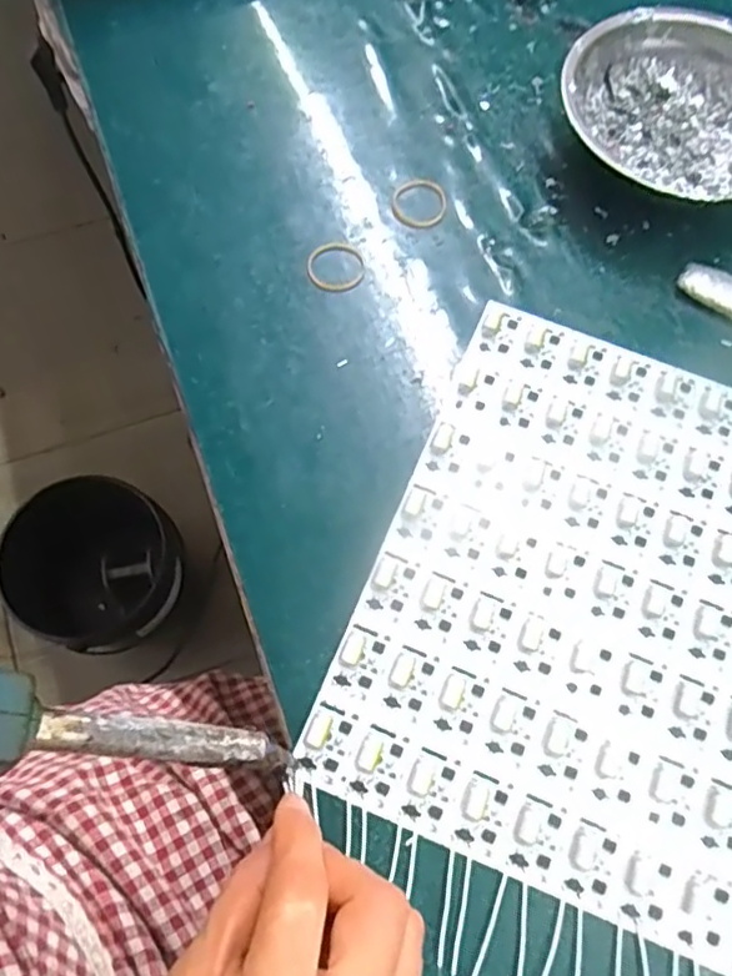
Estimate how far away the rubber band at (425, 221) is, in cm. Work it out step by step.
Edges: (391, 204), (447, 204)
Real size ~ 3.0 cm
Apparent size = 447 - 391 = 56 px
Focal length ~ 720 px
Distance = focal length * real size / apparent size = 720 * 3.0 / 56 = 38.6 cm
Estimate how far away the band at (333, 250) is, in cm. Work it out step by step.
Edges: (306, 267), (364, 267)
Real size ~ 3.0 cm
Apparent size = 364 - 306 = 58 px
Distance = focal length * real size / apparent size = 720 * 3.0 / 58 = 37.2 cm
